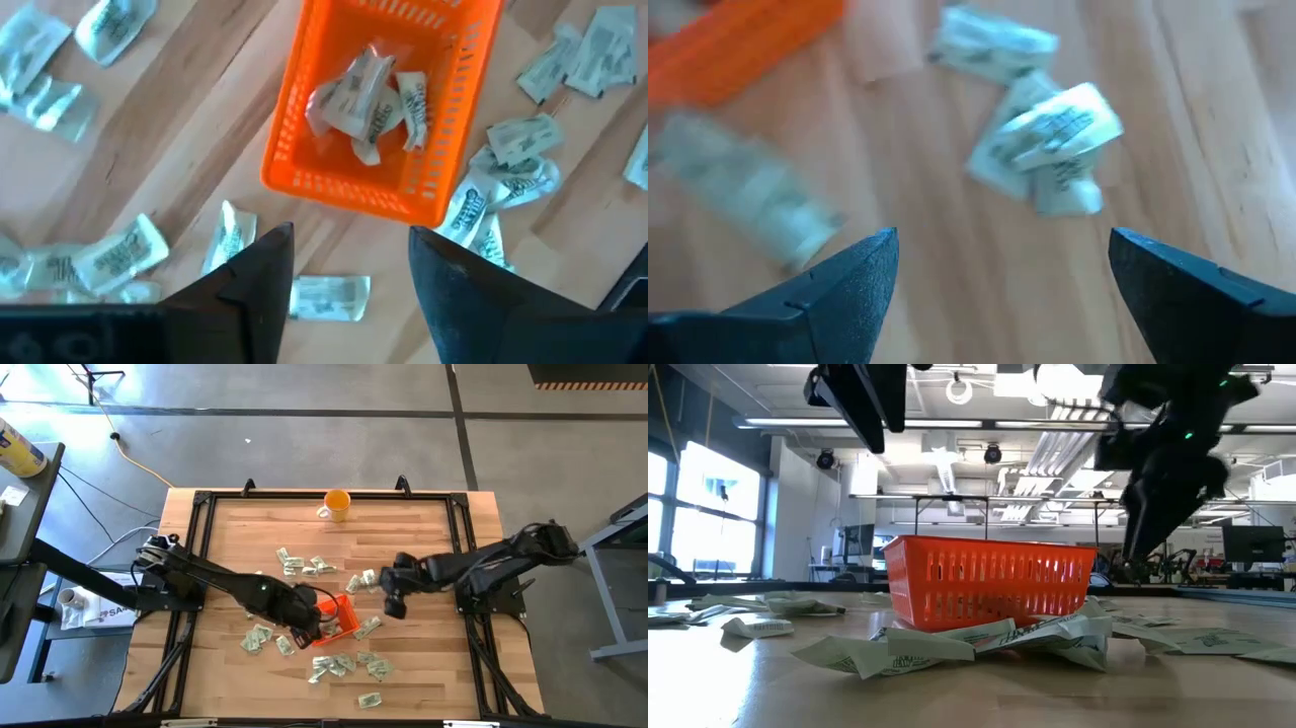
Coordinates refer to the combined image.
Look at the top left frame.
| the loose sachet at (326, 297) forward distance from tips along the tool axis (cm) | 11.0 |
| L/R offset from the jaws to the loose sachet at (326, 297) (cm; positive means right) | -1.0 |
